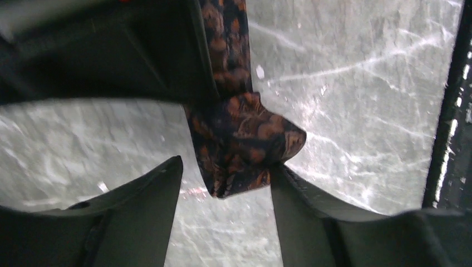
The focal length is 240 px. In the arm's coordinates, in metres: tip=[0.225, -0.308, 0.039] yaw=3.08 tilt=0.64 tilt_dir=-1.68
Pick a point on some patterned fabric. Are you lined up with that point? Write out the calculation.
Patterned fabric: at (246, 139)
Where the gripper would land, going straight down: (225, 163)
Offset right in the image: about 0.011 m
Offset up in the image: about 0.023 m
Image right, in the arm's axes = (cos(yaw), sin(yaw)) = (cos(3.08), sin(3.08)) = (-0.998, 0.062)
Image up, in the arm's axes = (-sin(yaw), cos(yaw)) = (-0.062, -0.998)
Move = offset right * image right + offset up * image up = 0.011 * (-0.998, 0.062) + 0.023 * (-0.062, -0.998) = (-0.012, -0.022) m
New position = tip + move = (0.225, -0.308) + (-0.012, -0.022) = (0.213, -0.330) m
Length of the move = sqrt((-0.012)^2 + (-0.022)^2) = 0.025 m
Lined up (within 0.02 m)? 0.025 >= 0.02, so no
